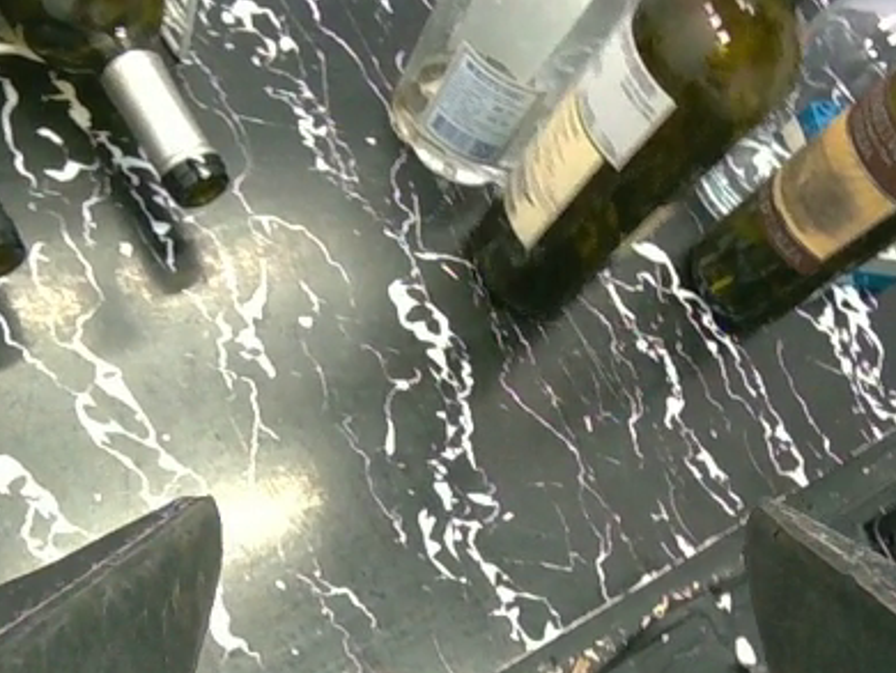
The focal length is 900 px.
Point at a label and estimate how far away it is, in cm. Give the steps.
Pixel: (860, 173)
Edges: (812, 142), (872, 226)
Apparent span = √((872 − 812)² + (226 − 142)²) = 103 px
Physical span ≈ 5.6 cm
Depth = focal length × physical span ÷ apparent span = 900 × 5.6 ÷ 103 = 48.9 cm
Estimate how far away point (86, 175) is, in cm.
43.2
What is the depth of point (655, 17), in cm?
36.0
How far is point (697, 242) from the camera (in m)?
0.580
